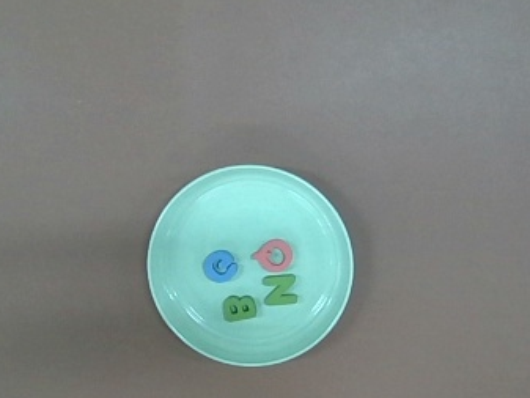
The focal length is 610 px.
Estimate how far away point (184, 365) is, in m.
0.630
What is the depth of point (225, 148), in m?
0.592
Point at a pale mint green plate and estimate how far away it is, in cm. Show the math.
Position in the image: (184, 318)
Opposite edges: (147, 266), (354, 266)
Apparent size = 354 − 147 = 207 px
Real size ≈ 20.0 cm
Distance from the camera = focal length × real size ÷ apparent size = 610 × 20.0 ÷ 207 = 58.9 cm
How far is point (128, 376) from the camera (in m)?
0.634
